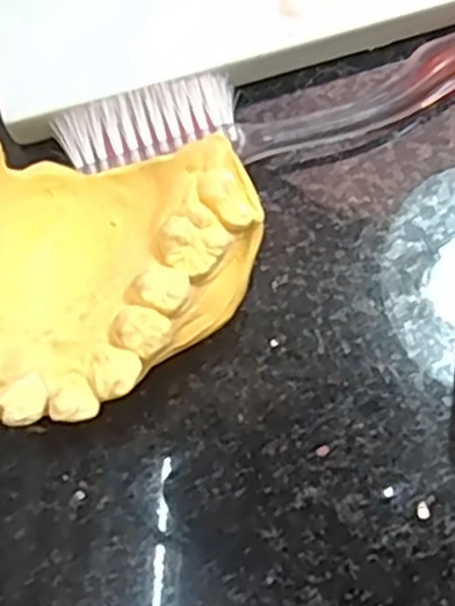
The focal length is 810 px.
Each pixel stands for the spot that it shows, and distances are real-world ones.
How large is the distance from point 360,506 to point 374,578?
12mm

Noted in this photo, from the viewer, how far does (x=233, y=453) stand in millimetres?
157

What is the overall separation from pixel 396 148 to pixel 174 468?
8.1 centimetres

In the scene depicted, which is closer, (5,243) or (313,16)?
(5,243)

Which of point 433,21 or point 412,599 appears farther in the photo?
point 433,21

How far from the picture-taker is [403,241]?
0.547 ft

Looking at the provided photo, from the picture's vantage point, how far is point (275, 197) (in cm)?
17.0

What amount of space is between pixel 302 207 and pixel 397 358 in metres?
0.037

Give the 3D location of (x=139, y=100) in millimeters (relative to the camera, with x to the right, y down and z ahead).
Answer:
(-18, -42, 163)

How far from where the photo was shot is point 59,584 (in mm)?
152

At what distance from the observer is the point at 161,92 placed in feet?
0.535

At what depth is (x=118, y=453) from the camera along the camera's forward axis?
15.7cm

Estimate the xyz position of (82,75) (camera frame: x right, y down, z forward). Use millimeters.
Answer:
(-30, -47, 164)

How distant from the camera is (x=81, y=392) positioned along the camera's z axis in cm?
13.3

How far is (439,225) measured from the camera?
6.59 inches

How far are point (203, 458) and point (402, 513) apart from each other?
0.038 metres

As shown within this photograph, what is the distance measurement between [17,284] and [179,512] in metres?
0.052

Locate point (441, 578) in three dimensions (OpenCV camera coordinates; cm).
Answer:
(3.9, 5.0, 15.1)

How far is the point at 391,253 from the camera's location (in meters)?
0.166

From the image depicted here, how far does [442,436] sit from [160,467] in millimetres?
54
